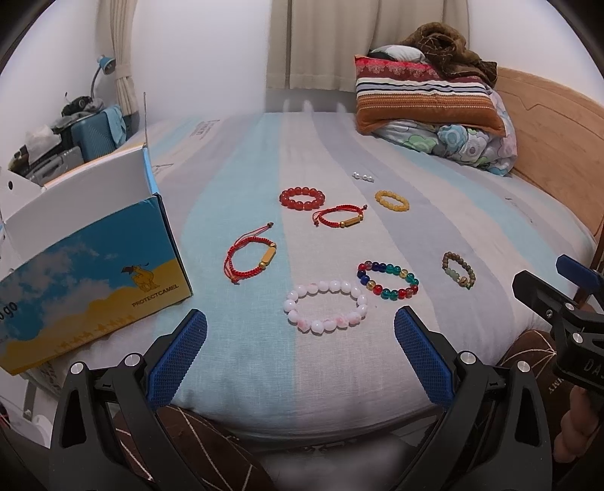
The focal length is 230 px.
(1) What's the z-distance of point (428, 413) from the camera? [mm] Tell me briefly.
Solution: Looking through the camera, point (428, 413) is about 158 millimeters away.
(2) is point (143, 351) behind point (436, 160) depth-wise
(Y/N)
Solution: N
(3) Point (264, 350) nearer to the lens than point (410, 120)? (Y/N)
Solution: Y
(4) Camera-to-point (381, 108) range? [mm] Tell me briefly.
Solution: Point (381, 108) appears at a camera distance of 795 millimeters.
